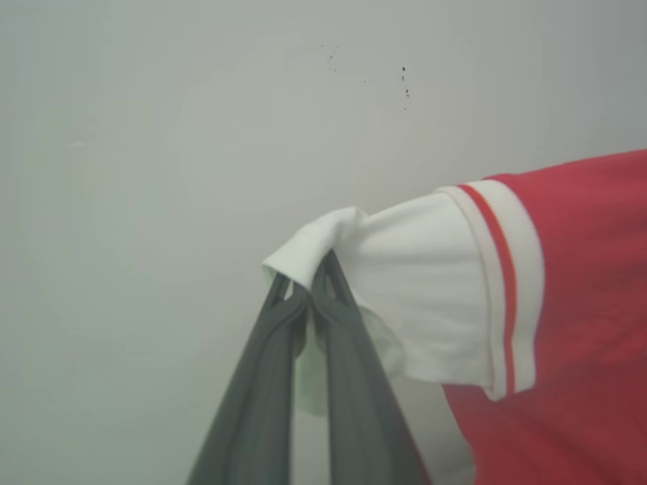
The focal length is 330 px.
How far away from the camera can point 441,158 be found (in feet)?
1.34

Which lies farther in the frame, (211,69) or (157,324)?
(157,324)

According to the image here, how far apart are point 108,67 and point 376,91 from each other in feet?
0.92

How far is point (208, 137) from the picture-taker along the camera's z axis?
1.160 ft

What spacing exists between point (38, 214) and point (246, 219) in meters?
0.21

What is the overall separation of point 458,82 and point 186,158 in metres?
0.33

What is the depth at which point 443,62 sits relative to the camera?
378mm

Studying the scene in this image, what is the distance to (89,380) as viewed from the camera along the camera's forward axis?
39.3 centimetres

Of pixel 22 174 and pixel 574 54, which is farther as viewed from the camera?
pixel 574 54

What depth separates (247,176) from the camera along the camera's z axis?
0.37m

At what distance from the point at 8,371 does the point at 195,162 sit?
0.33 m

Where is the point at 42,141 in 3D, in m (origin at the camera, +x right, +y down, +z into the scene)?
(-0.286, -0.103, 0.325)

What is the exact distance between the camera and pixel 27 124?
1.044 ft

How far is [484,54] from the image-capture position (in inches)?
15.10

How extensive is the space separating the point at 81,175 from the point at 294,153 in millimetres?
224

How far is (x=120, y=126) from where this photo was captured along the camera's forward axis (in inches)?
13.21

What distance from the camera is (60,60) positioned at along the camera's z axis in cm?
31.0

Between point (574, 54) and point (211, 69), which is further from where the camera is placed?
point (574, 54)

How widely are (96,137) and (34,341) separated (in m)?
0.24

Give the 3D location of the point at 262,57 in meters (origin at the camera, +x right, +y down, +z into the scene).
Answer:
(-0.065, -0.195, 0.342)

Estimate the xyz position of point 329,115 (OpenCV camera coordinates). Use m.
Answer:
(0.007, -0.144, 0.371)
